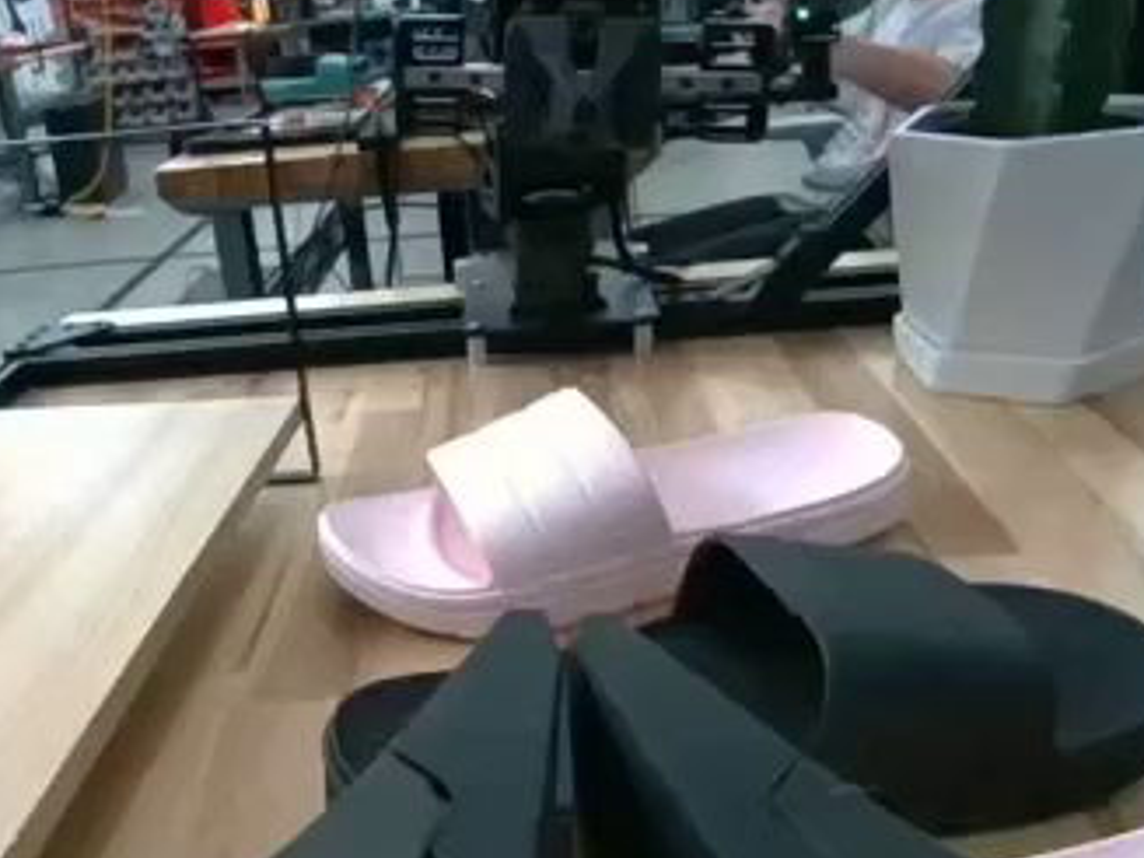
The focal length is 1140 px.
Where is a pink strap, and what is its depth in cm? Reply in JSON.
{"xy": [554, 513], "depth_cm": 42.8}
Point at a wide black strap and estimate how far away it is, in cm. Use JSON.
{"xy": [928, 712], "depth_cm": 29.9}
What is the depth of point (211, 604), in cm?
48.1
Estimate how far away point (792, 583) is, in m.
0.32
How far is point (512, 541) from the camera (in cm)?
42.5
